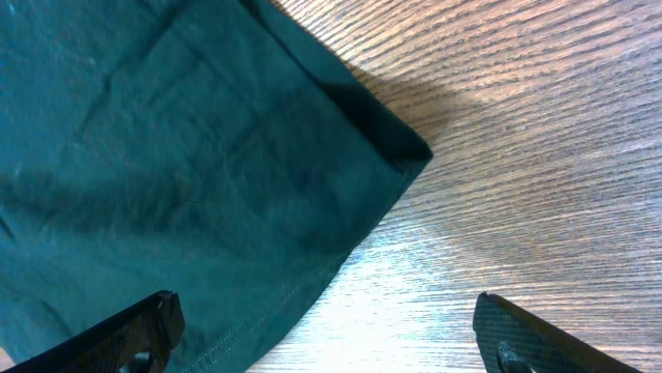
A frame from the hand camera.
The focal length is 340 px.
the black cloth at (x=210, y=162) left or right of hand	Left.
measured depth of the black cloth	16.3 centimetres.
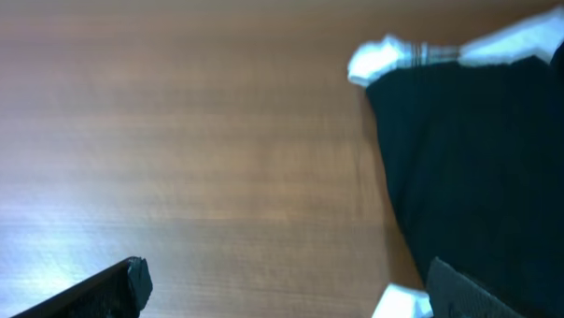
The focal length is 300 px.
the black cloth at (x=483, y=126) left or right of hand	Right.
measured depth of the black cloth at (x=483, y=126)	33.5 centimetres.
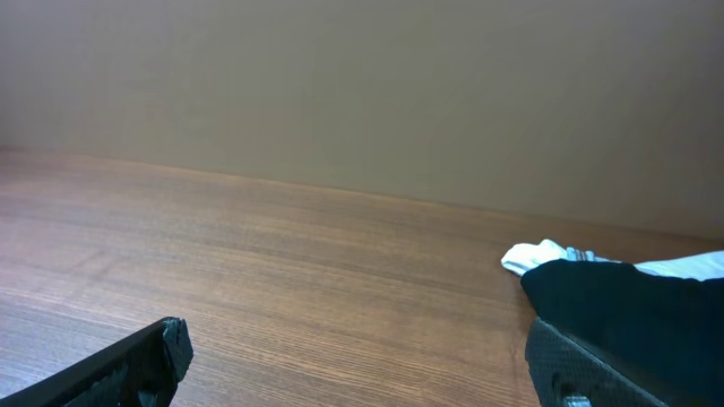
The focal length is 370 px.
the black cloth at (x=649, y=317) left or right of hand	Right.
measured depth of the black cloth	35.1 centimetres.
